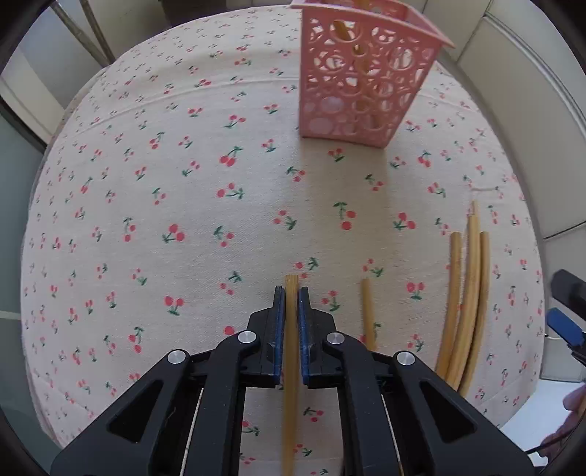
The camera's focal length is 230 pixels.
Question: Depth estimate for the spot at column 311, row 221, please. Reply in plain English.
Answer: Looking through the camera, the spot at column 311, row 221 is about 13.7 cm away.

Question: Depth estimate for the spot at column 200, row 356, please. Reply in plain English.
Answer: Looking through the camera, the spot at column 200, row 356 is about 7.0 cm away.

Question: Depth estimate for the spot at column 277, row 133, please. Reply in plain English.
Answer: Looking through the camera, the spot at column 277, row 133 is about 15.4 cm away.

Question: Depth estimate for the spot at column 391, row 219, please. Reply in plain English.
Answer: Looking through the camera, the spot at column 391, row 219 is about 13.9 cm away.

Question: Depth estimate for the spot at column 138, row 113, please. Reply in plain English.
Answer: Looking through the camera, the spot at column 138, row 113 is about 16.2 cm away.

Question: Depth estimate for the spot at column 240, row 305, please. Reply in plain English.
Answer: Looking through the camera, the spot at column 240, row 305 is about 12.4 cm away.

